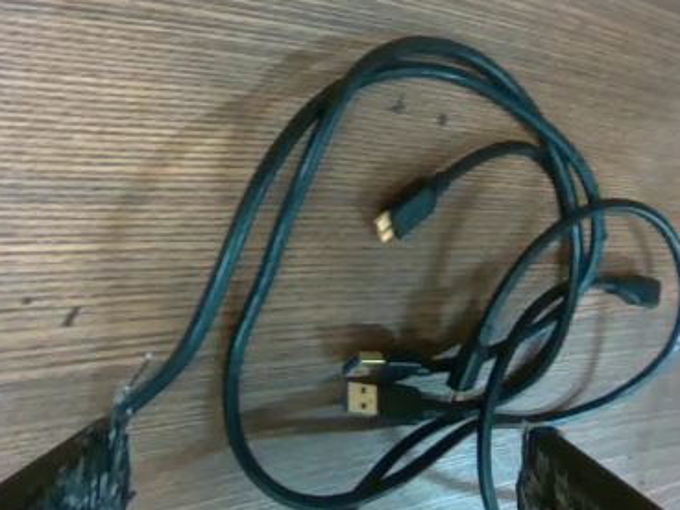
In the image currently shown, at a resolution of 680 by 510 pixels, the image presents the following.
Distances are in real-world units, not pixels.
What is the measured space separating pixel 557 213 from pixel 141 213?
0.603ft

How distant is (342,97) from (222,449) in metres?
0.129

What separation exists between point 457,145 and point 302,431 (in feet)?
0.413

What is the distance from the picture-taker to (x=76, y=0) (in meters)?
0.161

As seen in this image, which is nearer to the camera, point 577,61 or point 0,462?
point 0,462

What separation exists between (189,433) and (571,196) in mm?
186

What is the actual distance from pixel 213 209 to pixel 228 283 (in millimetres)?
24

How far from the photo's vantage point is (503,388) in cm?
27.4

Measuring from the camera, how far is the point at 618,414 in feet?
1.089

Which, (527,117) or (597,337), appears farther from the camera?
(597,337)

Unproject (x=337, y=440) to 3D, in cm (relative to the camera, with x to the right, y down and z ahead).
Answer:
(-0.1, 7.3, 23.7)

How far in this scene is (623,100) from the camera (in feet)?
0.919

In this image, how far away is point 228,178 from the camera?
19.3 cm

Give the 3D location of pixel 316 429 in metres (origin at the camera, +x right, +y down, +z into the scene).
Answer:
(-0.009, 0.067, 0.231)

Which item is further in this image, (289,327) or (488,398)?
(488,398)

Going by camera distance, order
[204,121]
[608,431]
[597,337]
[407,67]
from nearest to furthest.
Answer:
[204,121], [407,67], [597,337], [608,431]

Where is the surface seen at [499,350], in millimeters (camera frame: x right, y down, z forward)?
(68, 40, 255)

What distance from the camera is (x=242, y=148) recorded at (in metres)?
0.193

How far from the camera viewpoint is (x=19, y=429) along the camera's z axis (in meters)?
0.177

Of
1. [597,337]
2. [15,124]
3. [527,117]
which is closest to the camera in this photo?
[15,124]

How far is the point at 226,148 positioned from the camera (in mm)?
190

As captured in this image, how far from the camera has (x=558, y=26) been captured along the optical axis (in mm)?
250

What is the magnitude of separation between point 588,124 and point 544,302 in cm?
8.3
